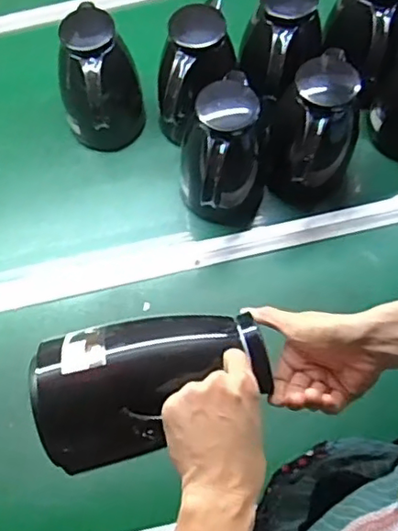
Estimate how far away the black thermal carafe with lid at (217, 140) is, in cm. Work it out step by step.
Edge pixels: (231, 71), (227, 227)
Real size ≈ 22.2 cm
Apparent size = √((231 - 227)² + (227 - 71)²) = 156 px
Focal length ≈ 590 px
Depth = focal length × real size / apparent size = 590 × 22.2 / 156 = 84.0 cm
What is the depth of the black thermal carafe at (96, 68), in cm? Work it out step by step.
Edge pixels: (78, 5), (123, 149)
Real size ≈ 23.2 cm
Apparent size = √((123 - 78)² + (149 - 5)²) = 151 px
Depth = focal length × real size / apparent size = 590 × 23.2 / 151 = 90.6 cm
